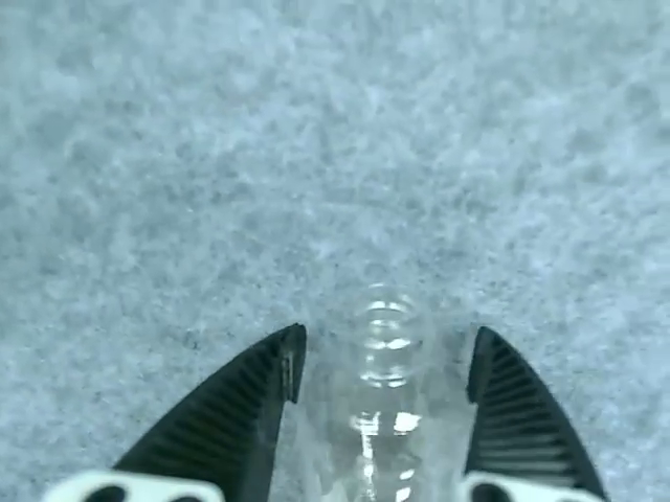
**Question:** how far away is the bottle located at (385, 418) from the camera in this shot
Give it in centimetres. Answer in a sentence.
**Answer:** The camera is separated from the bottle located at (385, 418) by 13.4 centimetres.

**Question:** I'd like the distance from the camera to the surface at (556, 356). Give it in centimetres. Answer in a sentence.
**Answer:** The estimated depth of the surface at (556, 356) from the camera is 12.8 centimetres.

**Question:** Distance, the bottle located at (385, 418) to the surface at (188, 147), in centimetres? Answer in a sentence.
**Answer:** Measured in 3D, the distance from the bottle located at (385, 418) to the surface at (188, 147) is 8.9 centimetres.

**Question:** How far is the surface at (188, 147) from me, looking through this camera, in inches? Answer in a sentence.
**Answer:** In camera coordinates, the surface at (188, 147) has a depth of 4.2 inches.

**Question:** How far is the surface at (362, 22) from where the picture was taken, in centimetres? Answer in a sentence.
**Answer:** Seen from the camera, the surface at (362, 22) lies at a depth of 9.5 centimetres.

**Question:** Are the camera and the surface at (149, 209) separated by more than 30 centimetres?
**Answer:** No

